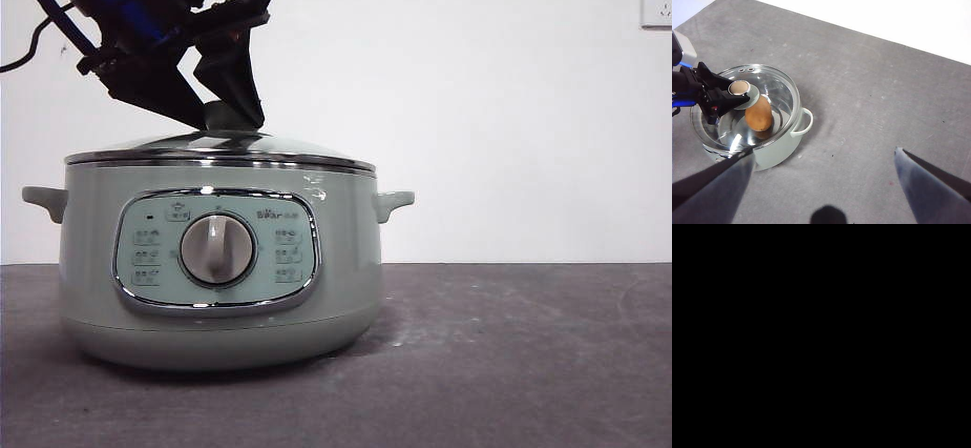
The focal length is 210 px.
(1) Determine the left-right offset of the potato at 759,113 from the fingertips. In cm, please.
Solution: 15.4 cm left.
(2) Depth to the potato at 759,113, please. In cm, please.
Solution: Around 49.7 cm.
